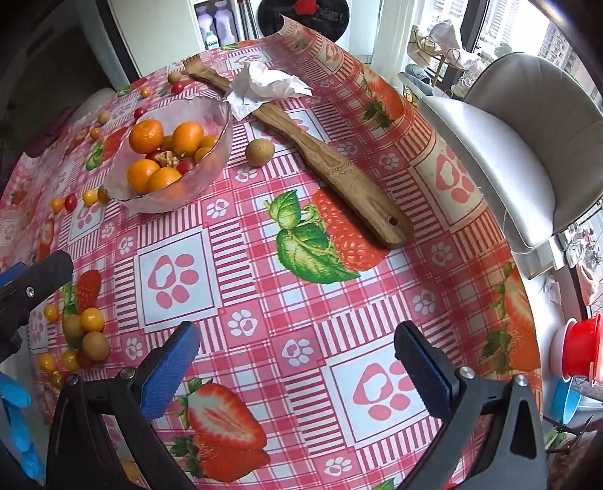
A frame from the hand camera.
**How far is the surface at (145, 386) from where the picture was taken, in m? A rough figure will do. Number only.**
0.06

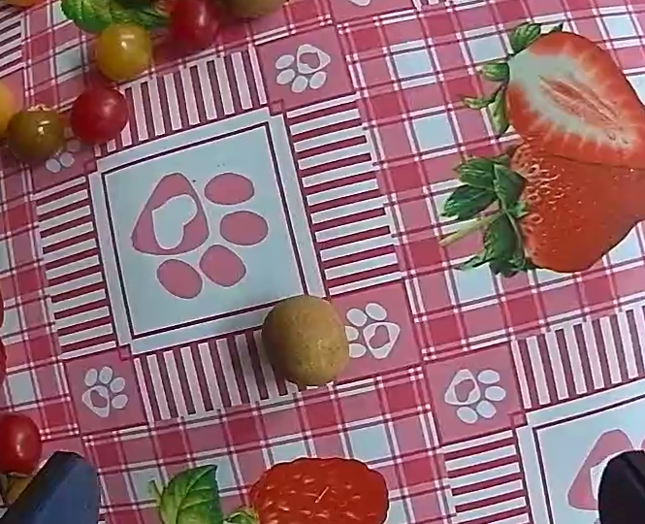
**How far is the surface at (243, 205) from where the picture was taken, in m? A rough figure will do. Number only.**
0.20

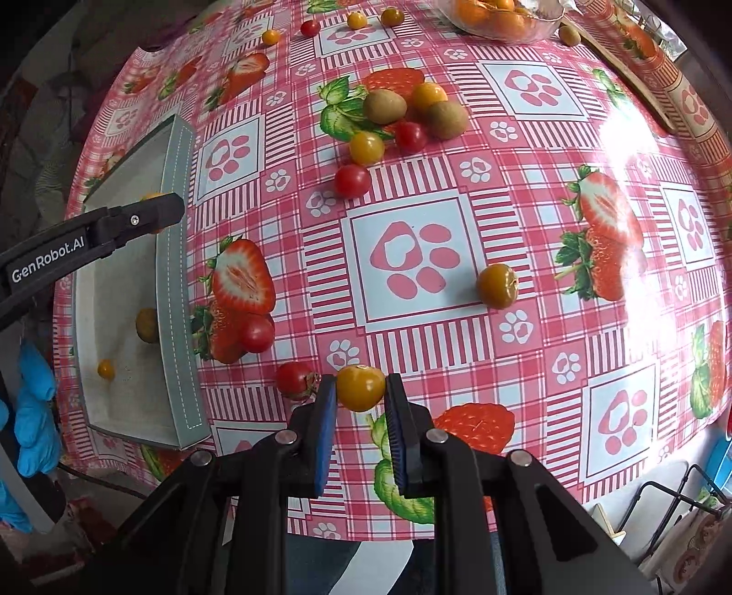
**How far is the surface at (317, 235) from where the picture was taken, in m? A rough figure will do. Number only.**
0.17

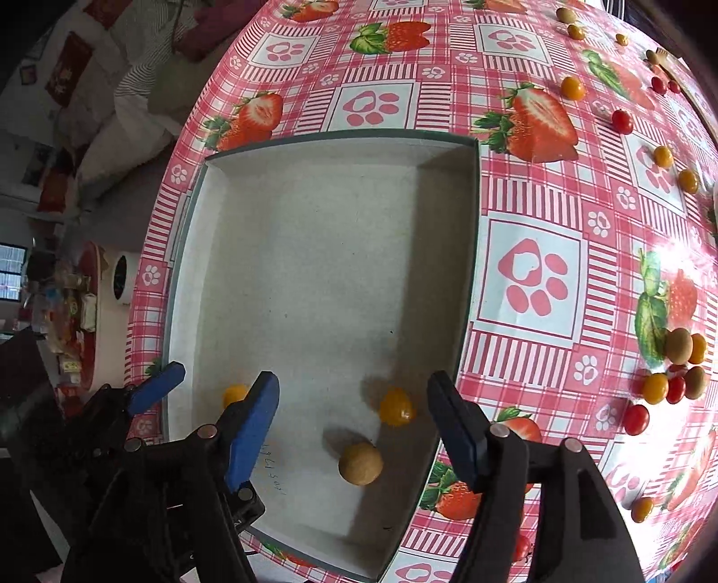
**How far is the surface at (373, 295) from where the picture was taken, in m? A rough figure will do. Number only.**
0.17

